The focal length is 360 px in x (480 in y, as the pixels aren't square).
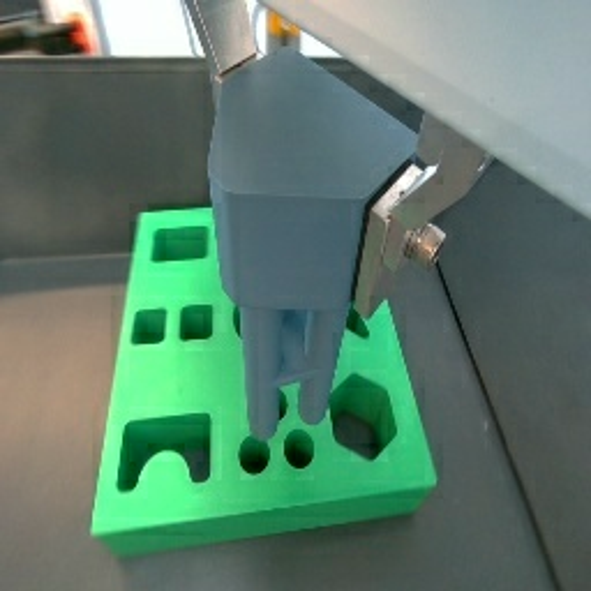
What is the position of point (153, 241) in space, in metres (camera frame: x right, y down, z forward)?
(-0.133, -0.040, 0.352)

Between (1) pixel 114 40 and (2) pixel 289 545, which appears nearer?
(2) pixel 289 545

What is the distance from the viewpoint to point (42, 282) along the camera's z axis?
0.380 meters

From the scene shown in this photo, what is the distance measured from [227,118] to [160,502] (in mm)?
196

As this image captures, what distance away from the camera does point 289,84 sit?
0.130m

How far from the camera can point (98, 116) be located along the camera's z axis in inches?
13.47

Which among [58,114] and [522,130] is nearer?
[522,130]

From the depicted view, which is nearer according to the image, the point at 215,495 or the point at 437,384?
the point at 215,495

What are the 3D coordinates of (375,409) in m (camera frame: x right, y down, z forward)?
(0.072, 0.072, 0.302)

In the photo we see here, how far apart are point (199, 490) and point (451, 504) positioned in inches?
7.88

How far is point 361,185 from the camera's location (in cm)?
10.5

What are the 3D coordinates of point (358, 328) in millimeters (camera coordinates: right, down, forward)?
(63, 23, 325)

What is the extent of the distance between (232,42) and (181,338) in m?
0.207

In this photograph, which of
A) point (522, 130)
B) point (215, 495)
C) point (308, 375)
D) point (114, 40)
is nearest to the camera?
point (522, 130)

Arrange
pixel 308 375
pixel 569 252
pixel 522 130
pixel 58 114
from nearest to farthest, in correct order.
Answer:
pixel 522 130 < pixel 308 375 < pixel 569 252 < pixel 58 114

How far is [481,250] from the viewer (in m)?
0.380

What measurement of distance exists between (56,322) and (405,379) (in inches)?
13.15

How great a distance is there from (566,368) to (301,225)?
0.979ft

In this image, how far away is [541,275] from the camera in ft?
1.073

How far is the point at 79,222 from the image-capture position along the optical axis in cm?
38.6

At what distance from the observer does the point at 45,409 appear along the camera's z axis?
312 millimetres

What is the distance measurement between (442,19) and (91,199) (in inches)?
15.46

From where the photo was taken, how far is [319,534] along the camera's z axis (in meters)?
0.274
